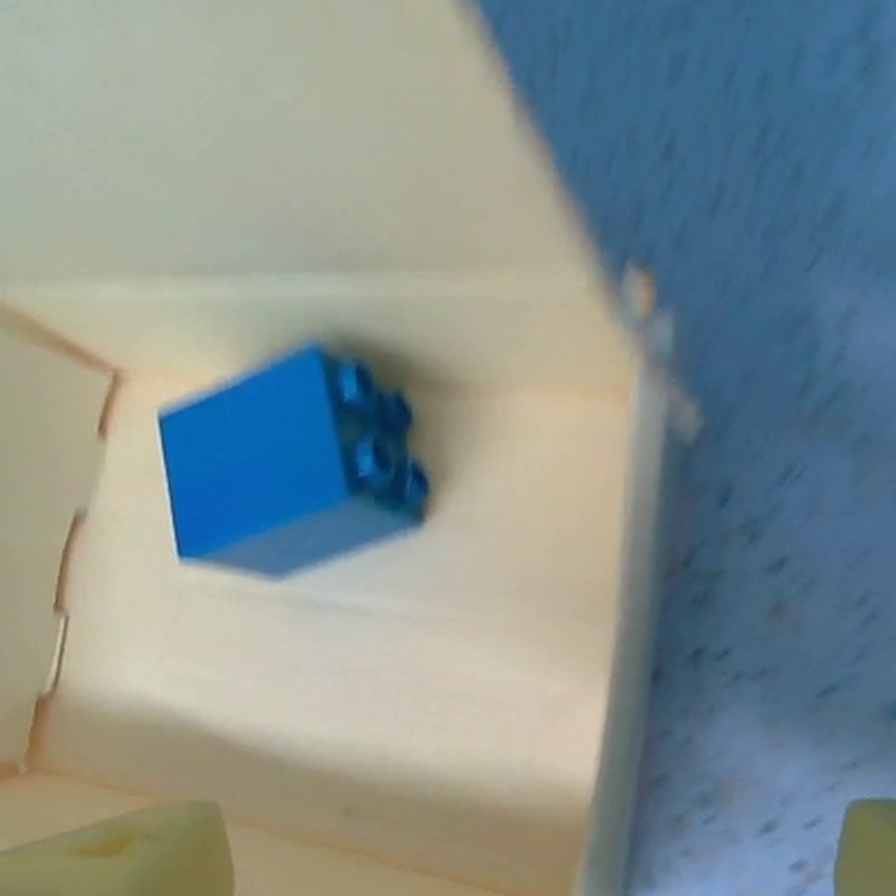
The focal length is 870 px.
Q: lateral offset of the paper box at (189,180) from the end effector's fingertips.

Left 4.8 cm

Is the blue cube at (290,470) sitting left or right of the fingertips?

Left

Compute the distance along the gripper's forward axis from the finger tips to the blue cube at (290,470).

8.0 cm

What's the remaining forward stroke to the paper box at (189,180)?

6.1 cm

